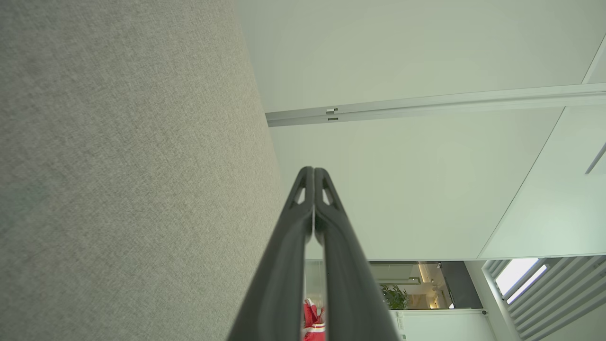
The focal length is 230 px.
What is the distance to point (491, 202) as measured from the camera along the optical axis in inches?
36.83

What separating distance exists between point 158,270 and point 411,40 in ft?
2.28

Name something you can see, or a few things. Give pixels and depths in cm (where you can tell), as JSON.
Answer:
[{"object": "aluminium rail", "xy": [426, 103], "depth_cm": 69.9}, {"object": "slatted screen", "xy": [544, 296]}, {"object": "potted plant", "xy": [395, 297]}]

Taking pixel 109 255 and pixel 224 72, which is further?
pixel 224 72

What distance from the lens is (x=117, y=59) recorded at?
0.14 metres

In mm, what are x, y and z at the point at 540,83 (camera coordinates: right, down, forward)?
(689, -227, 641)

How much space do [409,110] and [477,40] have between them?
240 mm

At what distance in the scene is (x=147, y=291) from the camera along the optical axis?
0.16 metres

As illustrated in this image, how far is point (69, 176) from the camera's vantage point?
11.5cm

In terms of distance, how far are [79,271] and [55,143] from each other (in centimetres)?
7.0

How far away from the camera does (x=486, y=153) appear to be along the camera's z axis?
31.31 inches

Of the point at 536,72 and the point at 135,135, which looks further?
the point at 536,72

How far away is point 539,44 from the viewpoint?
0.59 meters

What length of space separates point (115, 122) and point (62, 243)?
0.237 feet

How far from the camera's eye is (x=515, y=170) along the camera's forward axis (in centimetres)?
82.8

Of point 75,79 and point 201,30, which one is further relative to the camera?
point 201,30

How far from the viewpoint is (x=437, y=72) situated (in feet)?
2.08

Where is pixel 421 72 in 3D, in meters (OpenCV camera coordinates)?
(0.326, -0.247, 0.637)
